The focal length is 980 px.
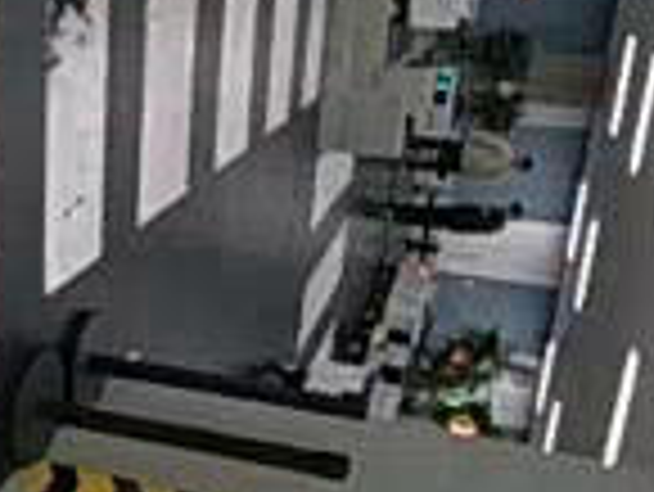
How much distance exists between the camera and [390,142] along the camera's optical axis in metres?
6.80

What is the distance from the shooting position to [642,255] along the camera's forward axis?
9.45 meters

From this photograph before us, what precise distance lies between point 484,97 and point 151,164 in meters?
11.89

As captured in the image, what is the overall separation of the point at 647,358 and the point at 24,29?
23.042 ft

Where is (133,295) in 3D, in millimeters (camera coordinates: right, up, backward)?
(-694, -177, -3413)

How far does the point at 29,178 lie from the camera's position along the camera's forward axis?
2432mm

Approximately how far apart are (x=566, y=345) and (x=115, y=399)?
34.092 feet

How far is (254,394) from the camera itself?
2896mm

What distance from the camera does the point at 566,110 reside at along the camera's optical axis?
49.116ft

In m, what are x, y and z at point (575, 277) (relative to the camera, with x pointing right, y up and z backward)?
(3.245, -0.445, -13.849)

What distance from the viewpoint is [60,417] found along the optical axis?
2.56 m

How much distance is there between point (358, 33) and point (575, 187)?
343.01 inches

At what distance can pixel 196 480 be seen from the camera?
2729mm

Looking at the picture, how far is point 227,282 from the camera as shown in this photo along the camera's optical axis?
4.81 m

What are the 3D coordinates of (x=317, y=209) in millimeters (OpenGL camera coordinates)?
(-97, 259, -7276)

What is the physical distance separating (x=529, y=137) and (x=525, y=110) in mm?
404

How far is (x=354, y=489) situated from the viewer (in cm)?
280.8
